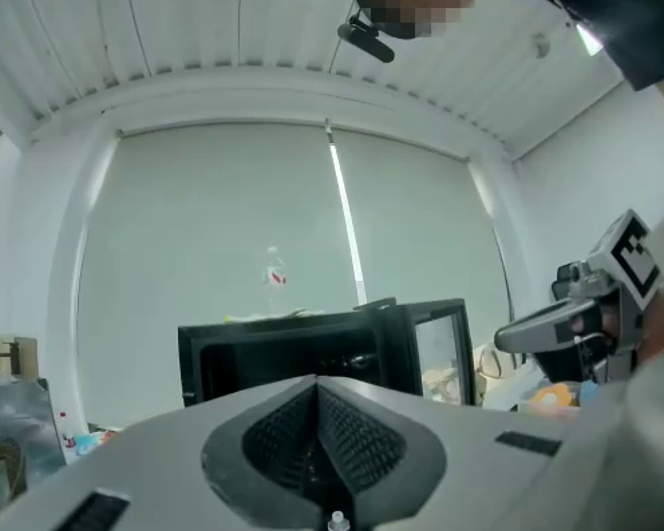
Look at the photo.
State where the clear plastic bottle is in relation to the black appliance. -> The clear plastic bottle is on top of the black appliance.
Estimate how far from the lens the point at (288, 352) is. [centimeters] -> 35.6
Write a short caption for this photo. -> Gripper facing an open black microwave
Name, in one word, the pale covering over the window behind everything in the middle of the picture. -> Blinds
